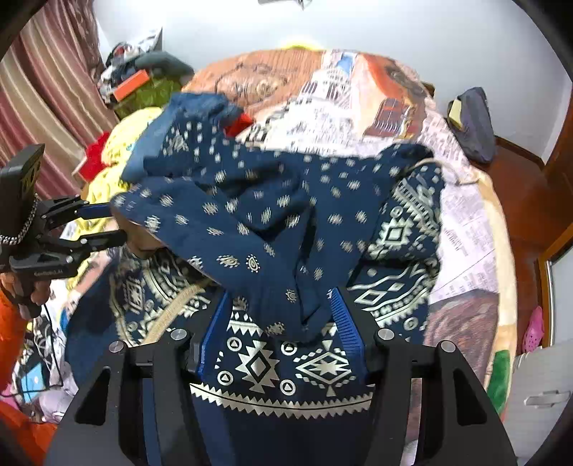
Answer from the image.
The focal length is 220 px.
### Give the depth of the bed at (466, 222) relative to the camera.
19.4cm

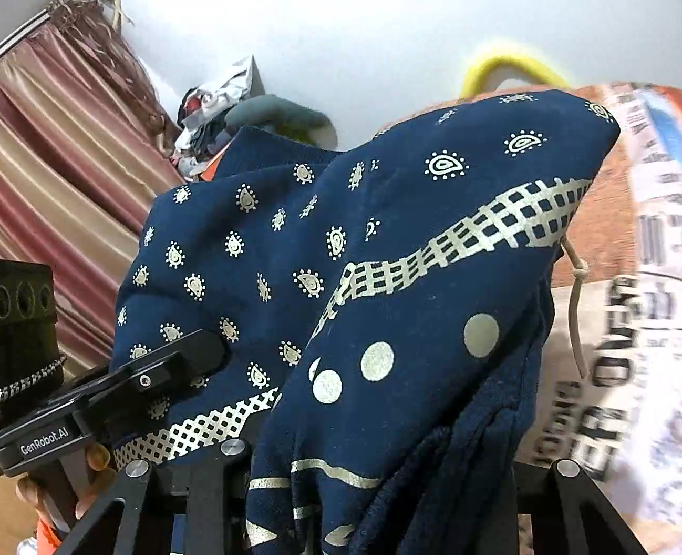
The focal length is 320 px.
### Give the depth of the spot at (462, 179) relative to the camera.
8.3cm

